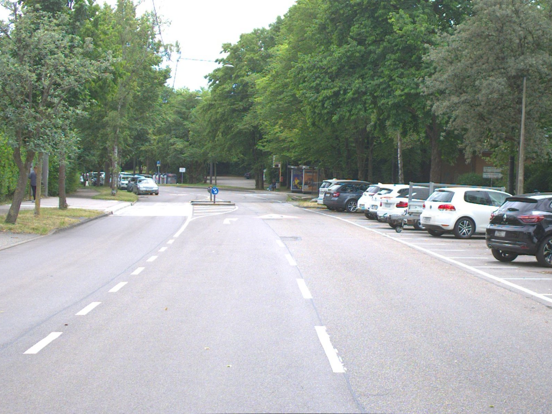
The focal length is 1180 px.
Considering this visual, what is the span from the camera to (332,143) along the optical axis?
76.8m

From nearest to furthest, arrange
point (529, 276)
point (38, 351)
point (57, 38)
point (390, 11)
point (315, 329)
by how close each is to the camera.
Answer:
point (38, 351) < point (315, 329) < point (529, 276) < point (57, 38) < point (390, 11)

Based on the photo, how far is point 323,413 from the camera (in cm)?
797

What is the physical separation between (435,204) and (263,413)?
88.9 ft

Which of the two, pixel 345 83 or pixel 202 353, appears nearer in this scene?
pixel 202 353

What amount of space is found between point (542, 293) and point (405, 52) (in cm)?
3785

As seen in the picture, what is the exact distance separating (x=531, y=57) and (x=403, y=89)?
40.2ft

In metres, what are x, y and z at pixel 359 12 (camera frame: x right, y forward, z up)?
(4.19, 58.97, 9.66)

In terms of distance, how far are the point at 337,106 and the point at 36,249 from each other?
3065 cm

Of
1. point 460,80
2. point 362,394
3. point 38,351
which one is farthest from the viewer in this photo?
point 460,80

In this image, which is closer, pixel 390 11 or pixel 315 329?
pixel 315 329

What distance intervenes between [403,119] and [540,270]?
104 ft

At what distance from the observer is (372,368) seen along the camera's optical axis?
9973 mm

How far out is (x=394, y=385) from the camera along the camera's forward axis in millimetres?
9090

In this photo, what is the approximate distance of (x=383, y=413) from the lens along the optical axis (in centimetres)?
808

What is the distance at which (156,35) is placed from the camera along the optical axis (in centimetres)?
7824

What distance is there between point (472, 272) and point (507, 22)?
73.6 ft

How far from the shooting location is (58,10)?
3693 centimetres

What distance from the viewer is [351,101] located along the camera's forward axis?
57499 mm

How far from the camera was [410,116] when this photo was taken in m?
53.2

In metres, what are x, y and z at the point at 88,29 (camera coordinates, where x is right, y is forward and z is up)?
(-6.01, 37.92, 5.66)

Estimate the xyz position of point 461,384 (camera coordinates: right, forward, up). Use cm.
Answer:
(143, 912, -136)

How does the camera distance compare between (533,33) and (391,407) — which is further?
(533,33)
